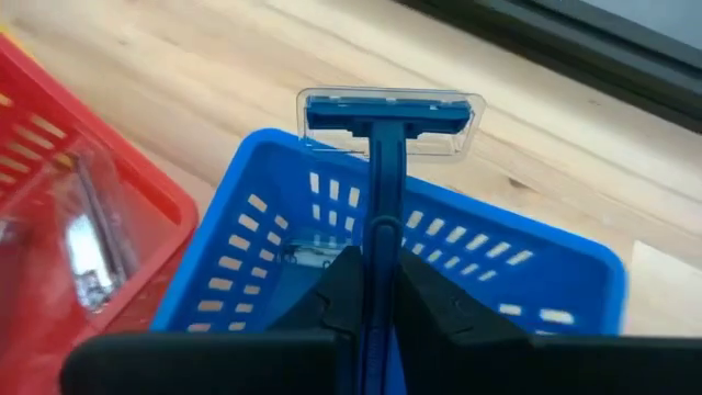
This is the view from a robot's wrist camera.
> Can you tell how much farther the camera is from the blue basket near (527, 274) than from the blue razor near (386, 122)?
2.5 cm
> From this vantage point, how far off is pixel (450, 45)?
18.1 cm
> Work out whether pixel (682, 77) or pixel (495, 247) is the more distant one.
pixel (682, 77)
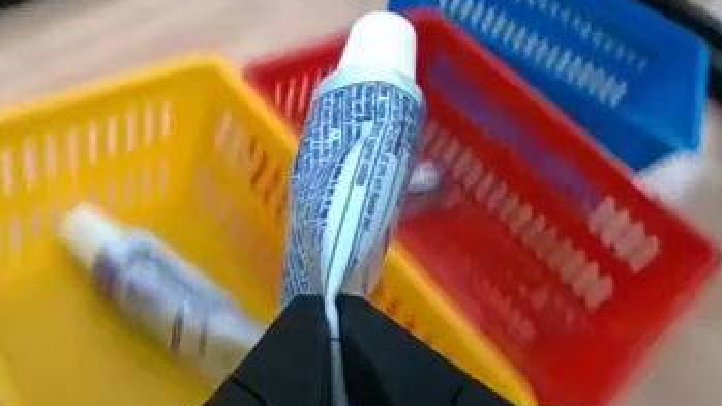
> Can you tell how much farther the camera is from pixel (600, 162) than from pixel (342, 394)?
17.8 cm
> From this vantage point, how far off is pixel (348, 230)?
11.6 cm
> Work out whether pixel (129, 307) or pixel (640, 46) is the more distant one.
pixel (640, 46)
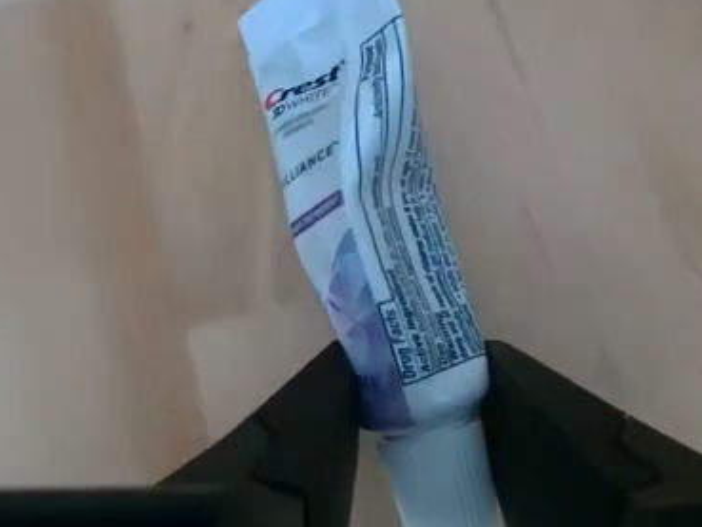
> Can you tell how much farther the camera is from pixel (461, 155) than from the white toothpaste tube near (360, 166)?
2.3 cm
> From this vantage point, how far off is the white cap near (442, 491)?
8.8 cm
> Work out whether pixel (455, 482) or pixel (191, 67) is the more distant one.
pixel (191, 67)
